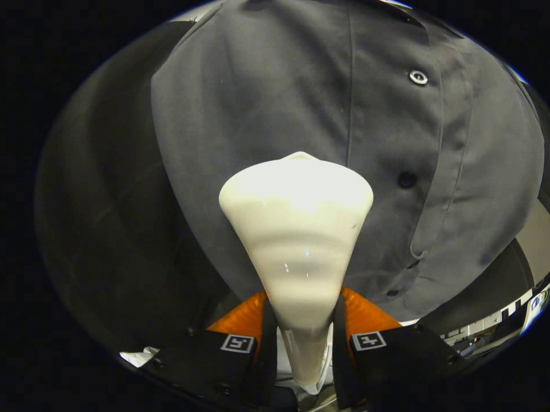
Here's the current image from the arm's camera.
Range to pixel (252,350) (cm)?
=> 5.6 cm
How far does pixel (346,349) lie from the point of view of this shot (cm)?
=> 5.4 cm
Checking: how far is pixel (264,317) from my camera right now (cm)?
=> 9.3 cm
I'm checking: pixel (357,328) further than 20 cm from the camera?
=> No
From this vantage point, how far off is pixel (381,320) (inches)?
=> 2.8 in
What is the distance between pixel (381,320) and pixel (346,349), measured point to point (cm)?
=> 3.3 cm
